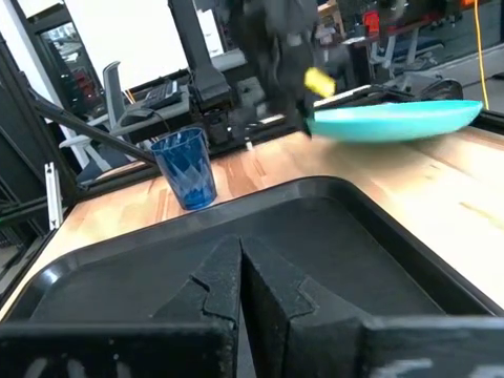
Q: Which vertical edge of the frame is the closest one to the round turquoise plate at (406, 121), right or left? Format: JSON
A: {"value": "right"}
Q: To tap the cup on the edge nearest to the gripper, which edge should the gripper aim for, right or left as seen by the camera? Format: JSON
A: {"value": "right"}
